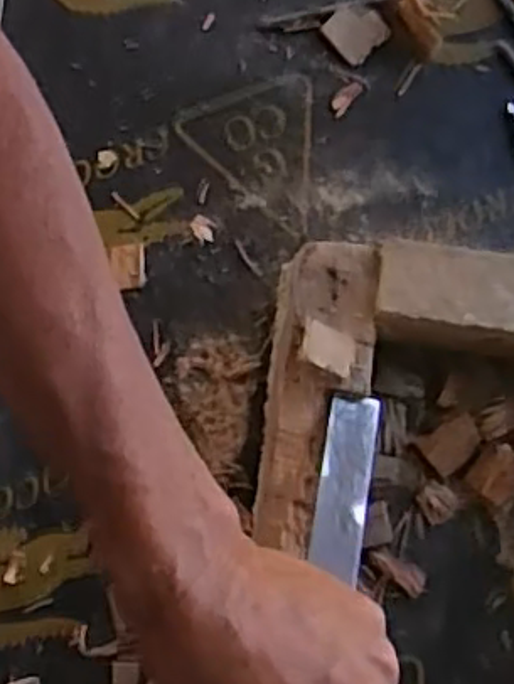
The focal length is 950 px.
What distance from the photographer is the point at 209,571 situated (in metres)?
0.346

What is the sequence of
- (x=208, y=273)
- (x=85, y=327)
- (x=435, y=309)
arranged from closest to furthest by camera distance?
(x=85, y=327)
(x=435, y=309)
(x=208, y=273)

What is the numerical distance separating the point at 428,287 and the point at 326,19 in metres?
0.177

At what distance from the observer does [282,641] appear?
340 millimetres

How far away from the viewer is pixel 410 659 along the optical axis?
47.5 cm

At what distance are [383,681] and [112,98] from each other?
32.9 cm

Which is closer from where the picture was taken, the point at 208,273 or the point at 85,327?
the point at 85,327

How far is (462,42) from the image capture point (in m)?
0.541

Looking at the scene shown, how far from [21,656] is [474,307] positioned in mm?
270

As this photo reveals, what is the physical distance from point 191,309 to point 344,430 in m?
0.110

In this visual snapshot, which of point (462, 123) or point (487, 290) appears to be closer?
point (487, 290)

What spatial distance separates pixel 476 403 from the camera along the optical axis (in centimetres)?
49.4

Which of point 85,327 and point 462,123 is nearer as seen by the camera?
point 85,327

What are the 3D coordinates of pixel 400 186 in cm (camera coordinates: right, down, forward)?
(7.6, -8.4, 52.3)

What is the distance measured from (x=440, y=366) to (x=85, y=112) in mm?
231

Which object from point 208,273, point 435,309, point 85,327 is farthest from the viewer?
point 208,273

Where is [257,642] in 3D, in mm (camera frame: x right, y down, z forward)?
(-1, 105, 337)

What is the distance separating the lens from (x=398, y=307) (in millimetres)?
447

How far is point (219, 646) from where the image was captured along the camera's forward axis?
33.5cm

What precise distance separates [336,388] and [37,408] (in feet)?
0.541

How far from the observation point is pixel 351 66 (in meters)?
0.532

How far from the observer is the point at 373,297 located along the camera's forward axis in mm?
448

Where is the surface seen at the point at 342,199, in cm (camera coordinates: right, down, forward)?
(4.5, -7.7, 51.9)
